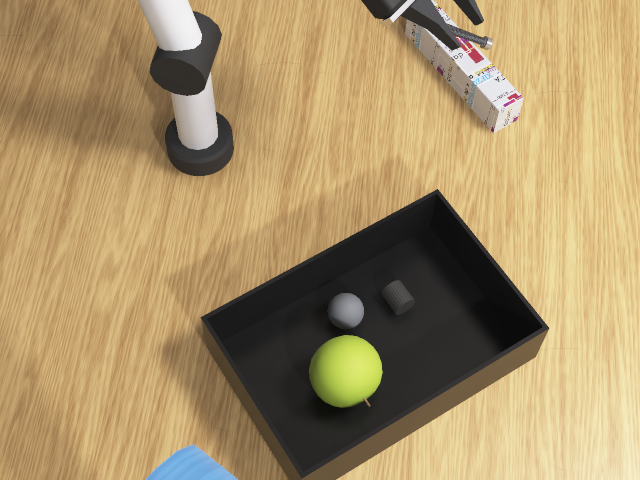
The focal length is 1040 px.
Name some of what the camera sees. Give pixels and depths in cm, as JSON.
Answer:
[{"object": "box", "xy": [470, 75], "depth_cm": 127.6}, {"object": "ball", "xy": [345, 311], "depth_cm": 112.3}]

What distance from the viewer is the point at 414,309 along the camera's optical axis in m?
1.17

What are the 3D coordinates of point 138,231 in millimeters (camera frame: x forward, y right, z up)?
(1216, -211, 10)

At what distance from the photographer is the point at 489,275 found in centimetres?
113.7

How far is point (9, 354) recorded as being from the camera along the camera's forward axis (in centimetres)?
113.7

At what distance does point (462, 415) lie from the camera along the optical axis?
1109 millimetres

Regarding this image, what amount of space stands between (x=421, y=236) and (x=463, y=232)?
0.264 feet

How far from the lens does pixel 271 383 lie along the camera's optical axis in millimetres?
1121

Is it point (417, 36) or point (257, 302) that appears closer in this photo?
point (257, 302)

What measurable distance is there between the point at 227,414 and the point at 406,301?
229 millimetres

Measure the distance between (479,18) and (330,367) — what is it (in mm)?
373

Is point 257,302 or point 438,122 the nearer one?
point 257,302

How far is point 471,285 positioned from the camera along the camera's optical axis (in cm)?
118.2

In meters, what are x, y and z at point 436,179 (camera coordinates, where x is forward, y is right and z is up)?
(1.256, 0.140, 0.073)

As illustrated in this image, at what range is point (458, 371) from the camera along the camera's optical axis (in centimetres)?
113.0

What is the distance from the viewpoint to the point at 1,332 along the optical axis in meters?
1.15

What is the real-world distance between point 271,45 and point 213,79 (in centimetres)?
9.2

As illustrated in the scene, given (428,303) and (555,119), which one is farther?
(555,119)
